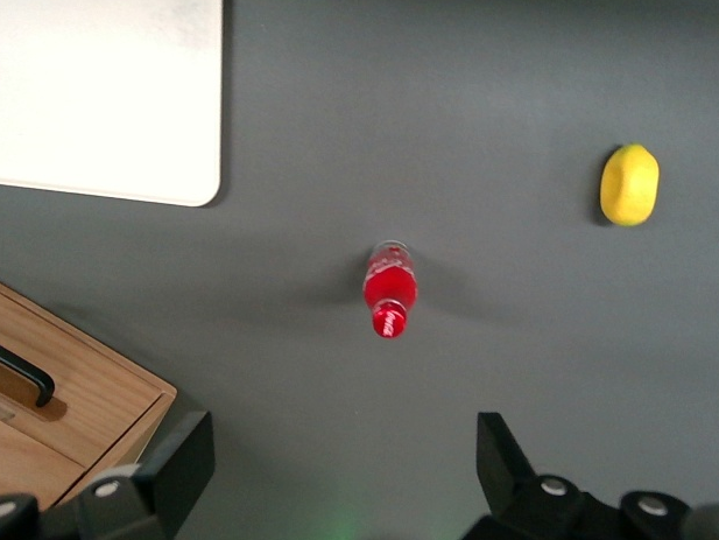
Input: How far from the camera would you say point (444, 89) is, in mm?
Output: about 484 millimeters
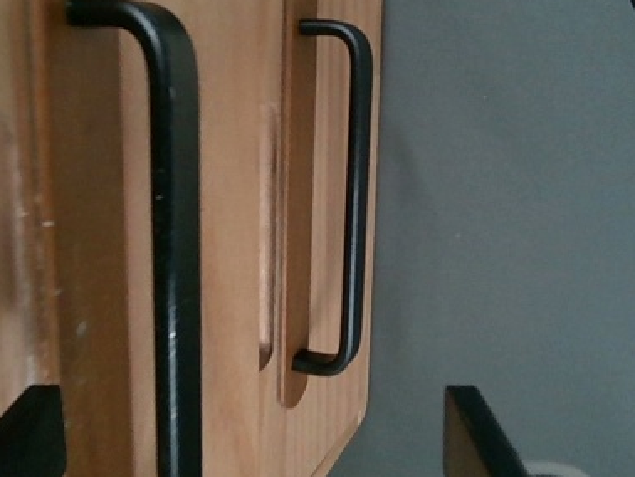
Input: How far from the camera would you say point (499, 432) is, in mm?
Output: about 123 millimeters
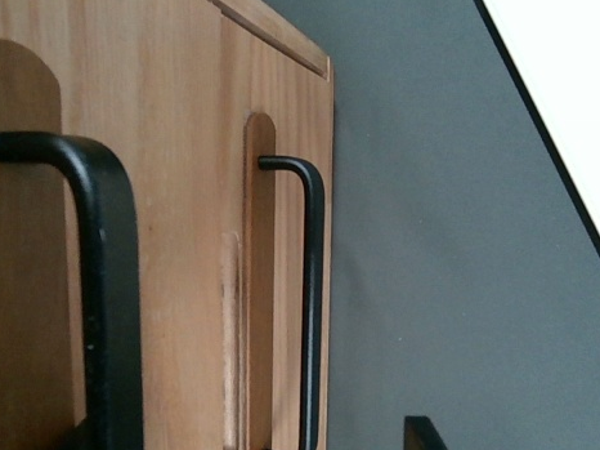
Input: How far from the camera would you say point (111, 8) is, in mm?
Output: about 157 millimeters
